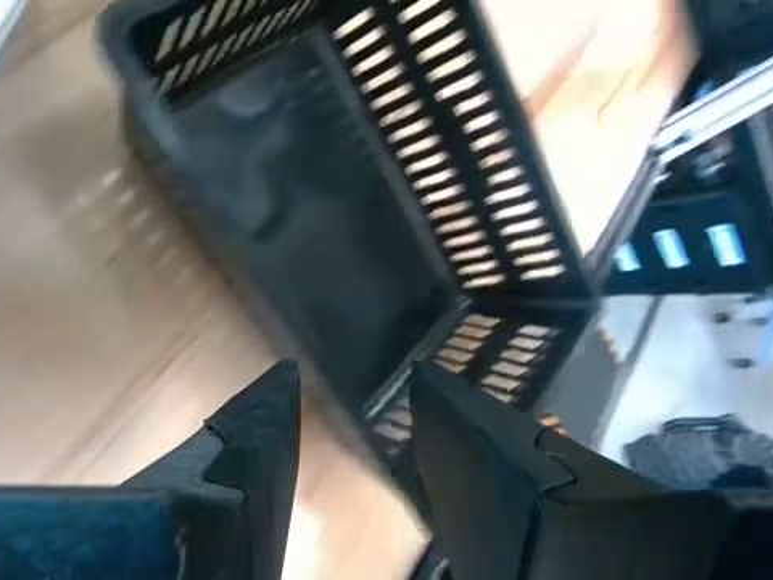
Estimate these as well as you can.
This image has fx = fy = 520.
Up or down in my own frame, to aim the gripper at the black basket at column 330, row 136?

Up

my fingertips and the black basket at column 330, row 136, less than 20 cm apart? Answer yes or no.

Yes

